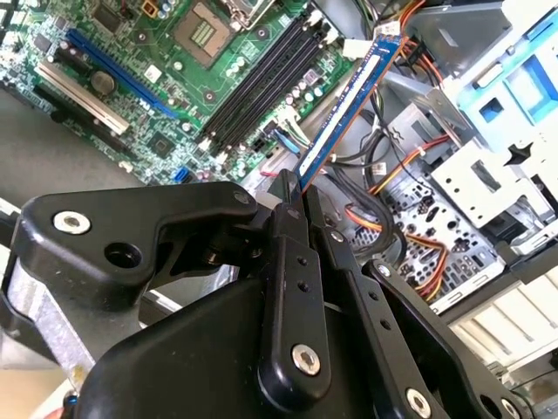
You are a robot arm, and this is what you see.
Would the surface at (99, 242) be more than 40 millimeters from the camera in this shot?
Yes
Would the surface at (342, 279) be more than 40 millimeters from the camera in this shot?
Yes
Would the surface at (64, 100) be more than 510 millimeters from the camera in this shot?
No
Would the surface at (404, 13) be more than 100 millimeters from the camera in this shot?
Yes
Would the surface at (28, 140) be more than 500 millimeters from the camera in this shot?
No
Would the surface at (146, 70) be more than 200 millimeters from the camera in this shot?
Yes
